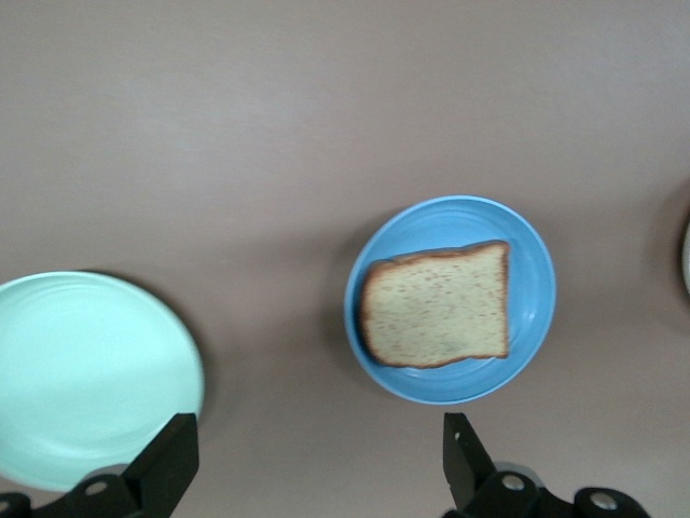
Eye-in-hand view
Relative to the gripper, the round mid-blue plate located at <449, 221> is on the right.
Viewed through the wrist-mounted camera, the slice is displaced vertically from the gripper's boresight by 0.5 cm up.
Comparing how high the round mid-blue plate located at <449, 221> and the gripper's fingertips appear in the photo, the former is higher.
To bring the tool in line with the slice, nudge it right.
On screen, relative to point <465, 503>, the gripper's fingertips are higher.
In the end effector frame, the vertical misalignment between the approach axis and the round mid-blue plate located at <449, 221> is 8.1 cm up.
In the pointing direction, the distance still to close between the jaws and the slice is 21.9 cm.
